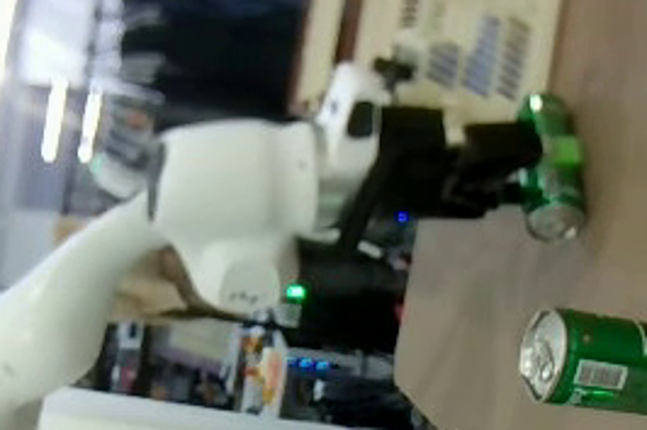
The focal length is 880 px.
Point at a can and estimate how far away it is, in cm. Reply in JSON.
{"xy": [580, 360], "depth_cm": 43.0}
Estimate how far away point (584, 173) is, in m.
0.711
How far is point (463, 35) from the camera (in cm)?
79.1
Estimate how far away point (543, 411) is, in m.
0.730
